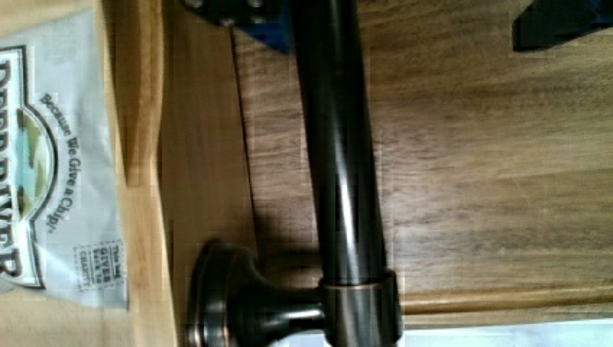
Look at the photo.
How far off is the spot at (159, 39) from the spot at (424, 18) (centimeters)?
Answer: about 12.0 centimeters
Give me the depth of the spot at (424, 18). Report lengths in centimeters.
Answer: about 20.4 centimeters
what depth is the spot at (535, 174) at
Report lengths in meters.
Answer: about 0.200 meters
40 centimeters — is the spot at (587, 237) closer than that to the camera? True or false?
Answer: true
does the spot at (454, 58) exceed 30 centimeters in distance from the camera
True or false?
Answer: false
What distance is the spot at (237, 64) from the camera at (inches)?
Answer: about 8.5 inches
